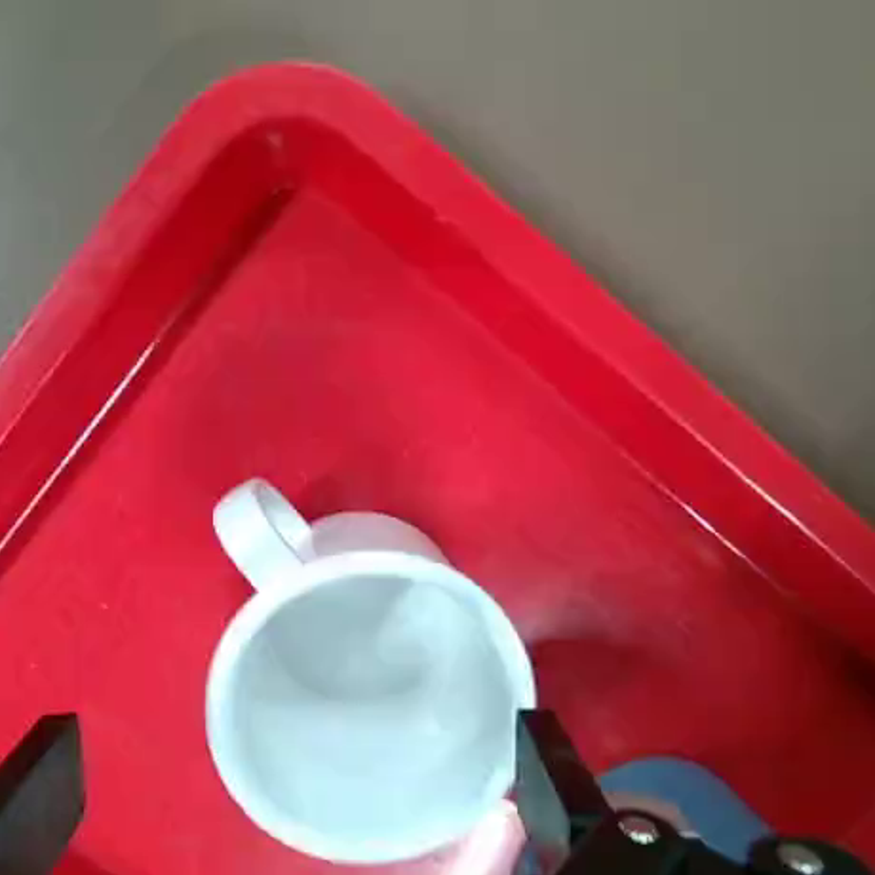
So is the white cup at (369, 680) left of the fingers, or right of them? Right.
How much higher or lower than the tool line is the red tray at (301, 305), as seen by the wrist camera in mm? Write numbers in words. Up: ninety-three millimetres.
Tell me whether the jaws would still fall short of the red tray at (301, 305) once pushed 100 millimetres along their axis. Reply YES or NO. NO.
I'd like the distance from the camera to the white cup at (369, 680). Report lengths in mm. Write numbers in words. Two hundred twenty-one millimetres.
Please report the left/right offset of the red tray at (301, 305) from the gripper. Report lengths in mm. Write numbers in words. Left: five millimetres.
